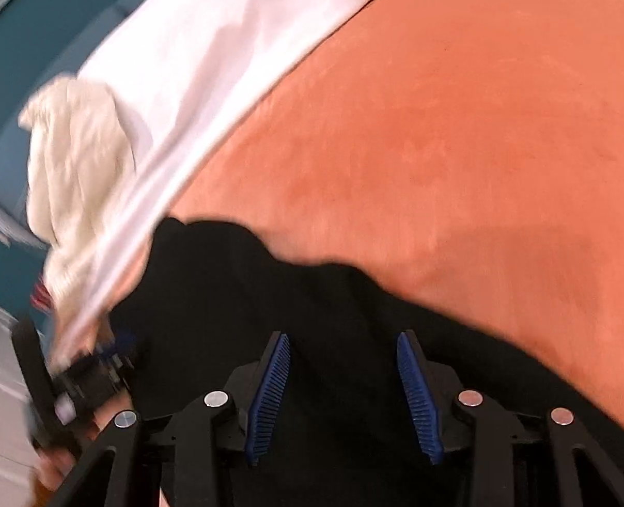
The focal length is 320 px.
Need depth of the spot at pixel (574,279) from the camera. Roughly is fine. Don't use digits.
eleven centimetres
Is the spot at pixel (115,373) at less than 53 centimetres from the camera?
yes
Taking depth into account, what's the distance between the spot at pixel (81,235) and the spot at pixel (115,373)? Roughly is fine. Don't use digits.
forty-two centimetres
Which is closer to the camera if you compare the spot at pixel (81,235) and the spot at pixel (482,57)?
the spot at pixel (482,57)
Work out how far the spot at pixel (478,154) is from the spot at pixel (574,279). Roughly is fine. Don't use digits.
eleven centimetres
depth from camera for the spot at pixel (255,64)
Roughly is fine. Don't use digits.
fifty-eight centimetres
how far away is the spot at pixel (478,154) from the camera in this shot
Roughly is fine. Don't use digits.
nineteen centimetres
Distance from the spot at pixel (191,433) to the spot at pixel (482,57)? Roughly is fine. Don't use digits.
thirty-seven centimetres
